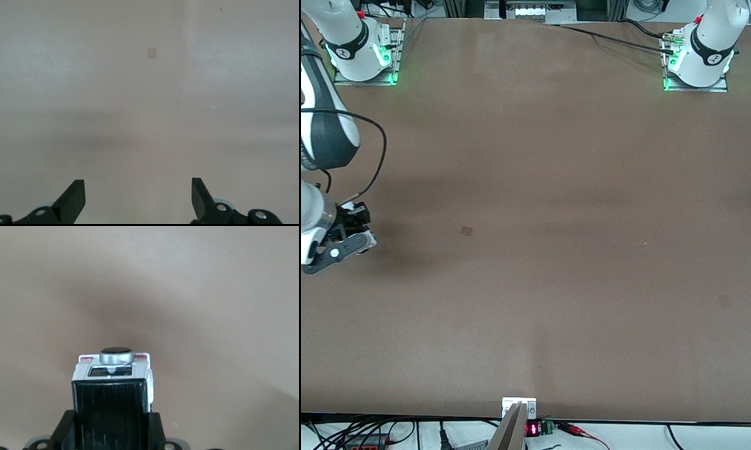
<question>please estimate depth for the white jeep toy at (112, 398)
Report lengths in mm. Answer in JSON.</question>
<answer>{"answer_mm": 146}</answer>
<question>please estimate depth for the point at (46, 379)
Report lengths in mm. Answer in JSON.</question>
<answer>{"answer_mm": 352}</answer>
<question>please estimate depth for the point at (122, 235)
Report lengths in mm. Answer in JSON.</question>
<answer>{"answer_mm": 307}</answer>
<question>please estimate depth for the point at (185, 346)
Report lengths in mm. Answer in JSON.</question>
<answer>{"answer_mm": 350}</answer>
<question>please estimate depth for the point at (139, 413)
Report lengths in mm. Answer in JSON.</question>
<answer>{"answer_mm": 148}</answer>
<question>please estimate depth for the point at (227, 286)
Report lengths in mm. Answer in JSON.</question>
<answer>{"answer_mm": 331}</answer>
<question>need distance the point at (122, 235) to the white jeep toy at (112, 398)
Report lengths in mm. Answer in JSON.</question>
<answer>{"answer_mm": 227}</answer>
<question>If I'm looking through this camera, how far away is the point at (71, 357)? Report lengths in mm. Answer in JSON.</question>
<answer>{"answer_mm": 345}</answer>
